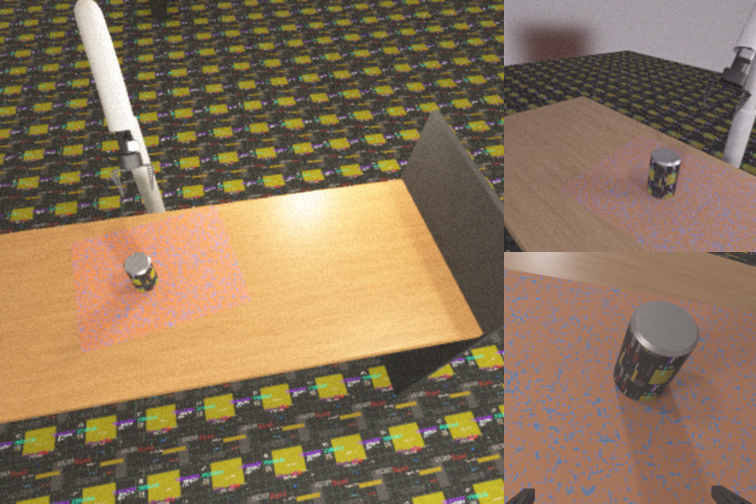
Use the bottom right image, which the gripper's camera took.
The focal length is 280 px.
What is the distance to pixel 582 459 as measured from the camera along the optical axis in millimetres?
314

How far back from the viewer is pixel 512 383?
0.340 metres

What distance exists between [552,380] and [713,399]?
0.217 metres

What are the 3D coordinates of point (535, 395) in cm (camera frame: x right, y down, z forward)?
(-11.5, 2.1, 33.9)

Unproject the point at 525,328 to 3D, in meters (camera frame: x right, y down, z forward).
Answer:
(-0.144, -0.068, 0.385)

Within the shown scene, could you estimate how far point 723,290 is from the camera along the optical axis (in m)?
0.520

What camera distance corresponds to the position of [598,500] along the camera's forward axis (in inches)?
11.68

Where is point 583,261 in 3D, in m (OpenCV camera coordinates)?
(-0.079, -0.198, 0.479)

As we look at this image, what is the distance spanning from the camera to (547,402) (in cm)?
33.8

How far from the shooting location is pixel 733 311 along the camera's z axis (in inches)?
19.50

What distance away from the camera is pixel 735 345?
456mm

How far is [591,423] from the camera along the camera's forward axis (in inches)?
13.30

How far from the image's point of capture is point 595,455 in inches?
12.57
